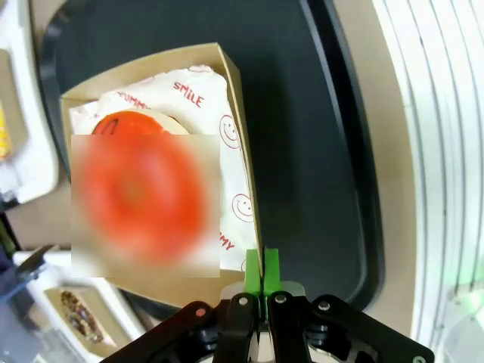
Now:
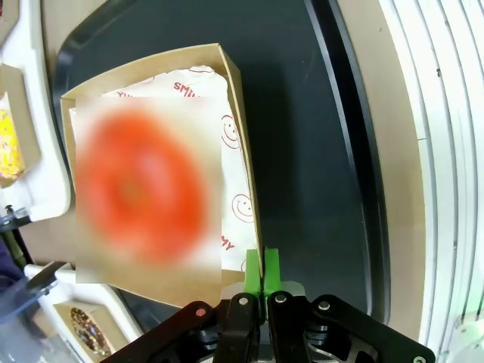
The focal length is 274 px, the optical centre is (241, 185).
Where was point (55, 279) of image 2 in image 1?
[44, 262]
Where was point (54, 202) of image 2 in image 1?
[41, 180]
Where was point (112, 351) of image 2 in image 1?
[104, 336]
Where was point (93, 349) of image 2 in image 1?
[85, 335]
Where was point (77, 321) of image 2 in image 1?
[68, 305]
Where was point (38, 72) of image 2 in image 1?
[25, 49]
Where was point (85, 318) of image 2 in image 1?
[76, 301]
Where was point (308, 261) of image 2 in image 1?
[303, 227]
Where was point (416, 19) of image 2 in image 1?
out of view
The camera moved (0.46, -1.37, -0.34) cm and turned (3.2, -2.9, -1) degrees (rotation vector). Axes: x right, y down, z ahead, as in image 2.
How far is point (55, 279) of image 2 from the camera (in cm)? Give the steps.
In image 1: (44, 262)
Lens distortion: too large to triangulate
Estimated depth: about 30.7 cm
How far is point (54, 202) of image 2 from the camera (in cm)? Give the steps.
In image 1: (41, 180)
Lens distortion: too large to triangulate
Estimated depth: about 25.7 cm
